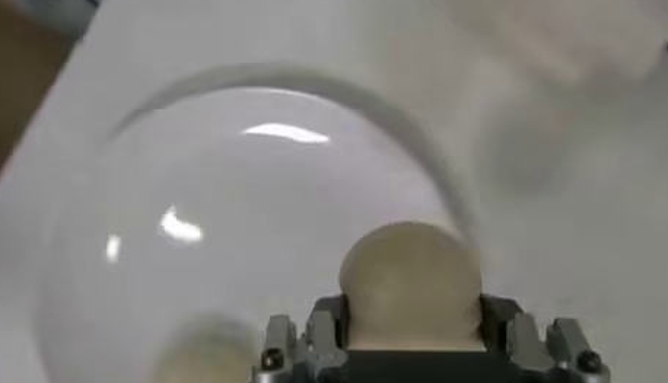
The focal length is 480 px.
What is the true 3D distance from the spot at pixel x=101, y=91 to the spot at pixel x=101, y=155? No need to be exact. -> Somewhere around 5 centimetres.
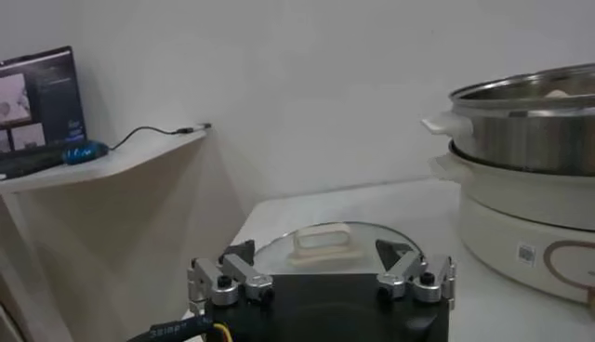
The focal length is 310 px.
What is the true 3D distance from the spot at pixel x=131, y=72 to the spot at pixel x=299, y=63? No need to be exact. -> Somewhere around 43 centimetres.
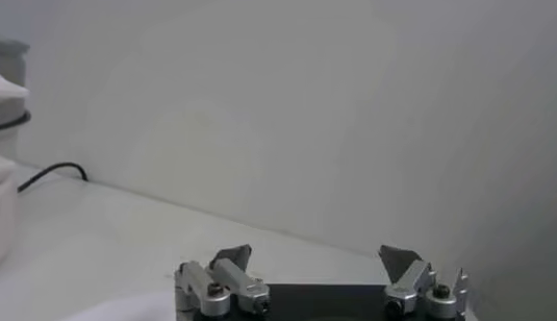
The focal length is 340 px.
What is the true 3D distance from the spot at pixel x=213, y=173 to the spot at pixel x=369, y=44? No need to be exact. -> Somewhere around 31 centimetres.
